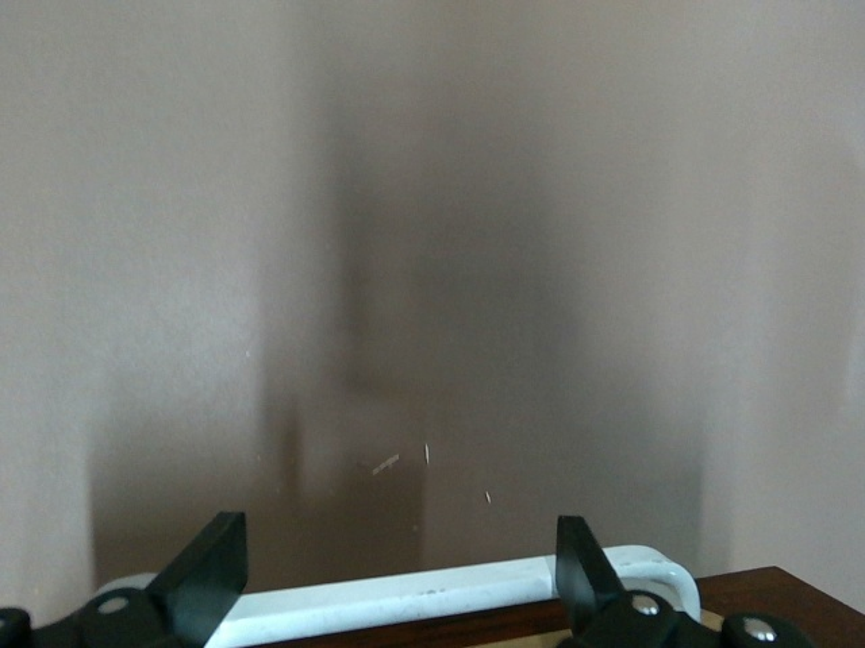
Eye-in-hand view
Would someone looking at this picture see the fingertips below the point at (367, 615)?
No.
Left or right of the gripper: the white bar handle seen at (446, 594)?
Confirmed: right.
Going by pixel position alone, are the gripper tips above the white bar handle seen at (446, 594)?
Yes.
